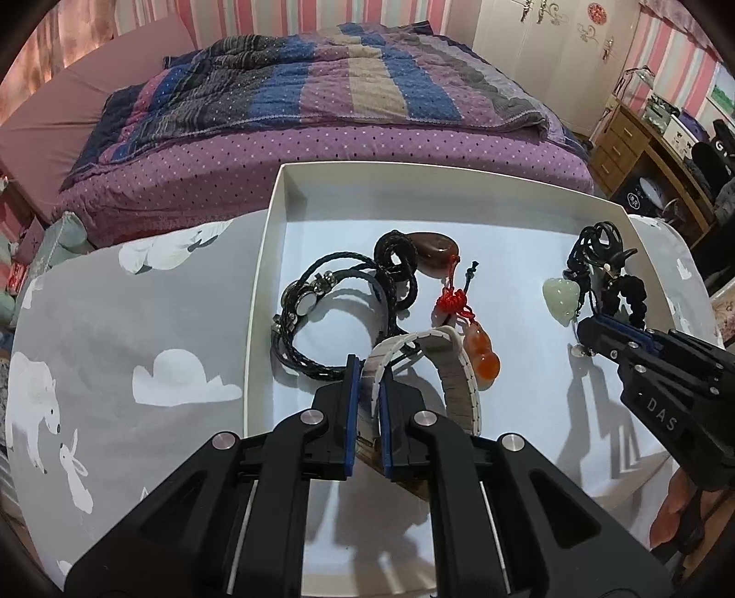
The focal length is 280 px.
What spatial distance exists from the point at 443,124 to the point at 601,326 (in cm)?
79.0

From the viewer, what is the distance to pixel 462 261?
182mm

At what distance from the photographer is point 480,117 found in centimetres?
71.9

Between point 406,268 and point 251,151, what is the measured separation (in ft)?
2.40

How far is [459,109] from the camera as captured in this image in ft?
2.36

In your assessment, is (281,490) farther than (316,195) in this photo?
No

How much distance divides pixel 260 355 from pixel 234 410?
3.9 cm

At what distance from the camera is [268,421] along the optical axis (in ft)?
0.40

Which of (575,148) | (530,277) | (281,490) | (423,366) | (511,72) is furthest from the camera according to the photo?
(511,72)

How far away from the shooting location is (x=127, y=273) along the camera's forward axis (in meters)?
0.16

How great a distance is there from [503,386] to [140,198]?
3.340 ft

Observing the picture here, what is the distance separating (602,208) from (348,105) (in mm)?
744

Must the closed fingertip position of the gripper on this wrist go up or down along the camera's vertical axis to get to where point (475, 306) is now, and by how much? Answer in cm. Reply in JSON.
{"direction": "up", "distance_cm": 2.7}

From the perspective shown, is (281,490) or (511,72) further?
(511,72)

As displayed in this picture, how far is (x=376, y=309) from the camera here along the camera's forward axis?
0.16 m

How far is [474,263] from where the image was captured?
181mm

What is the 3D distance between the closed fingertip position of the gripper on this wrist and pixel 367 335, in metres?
0.03

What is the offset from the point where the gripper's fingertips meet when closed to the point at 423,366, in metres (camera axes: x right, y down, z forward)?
(0.031, 0.005, 0.017)

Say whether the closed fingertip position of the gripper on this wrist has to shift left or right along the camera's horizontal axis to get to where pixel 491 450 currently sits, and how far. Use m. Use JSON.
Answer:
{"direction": "right", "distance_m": 0.035}

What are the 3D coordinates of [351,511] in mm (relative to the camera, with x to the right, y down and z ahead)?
(-8, 107, 110)

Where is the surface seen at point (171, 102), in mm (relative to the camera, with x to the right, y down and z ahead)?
(-825, -805, 775)

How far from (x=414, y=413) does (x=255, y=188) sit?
0.82 meters

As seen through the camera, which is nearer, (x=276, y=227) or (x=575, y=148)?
(x=276, y=227)

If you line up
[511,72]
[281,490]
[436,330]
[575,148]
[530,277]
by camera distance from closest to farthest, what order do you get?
1. [281,490]
2. [436,330]
3. [530,277]
4. [575,148]
5. [511,72]

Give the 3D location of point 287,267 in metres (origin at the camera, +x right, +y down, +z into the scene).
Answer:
(-0.049, -0.017, 0.170)

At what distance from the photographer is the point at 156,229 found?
77.8 centimetres

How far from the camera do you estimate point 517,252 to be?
0.19 meters
